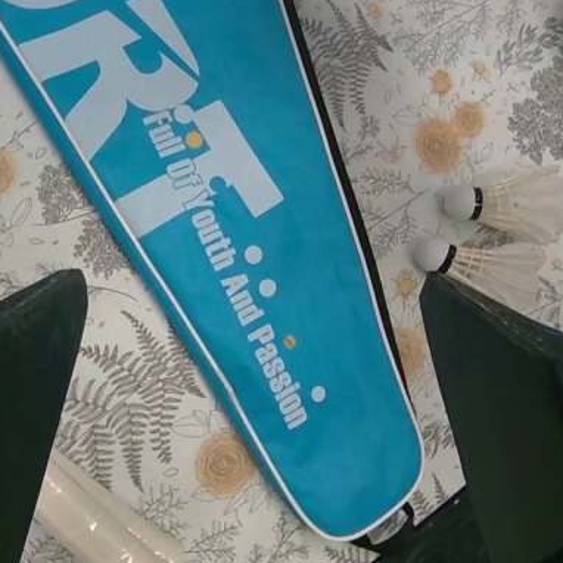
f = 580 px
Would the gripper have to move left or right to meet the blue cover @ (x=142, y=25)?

Easy: left.

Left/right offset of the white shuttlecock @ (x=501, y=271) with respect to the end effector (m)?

I'd say 0.180 meters to the right.

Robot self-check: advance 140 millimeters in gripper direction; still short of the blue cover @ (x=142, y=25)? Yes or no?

Yes

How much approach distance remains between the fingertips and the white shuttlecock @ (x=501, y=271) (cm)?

That'd be 16.0 centimeters.

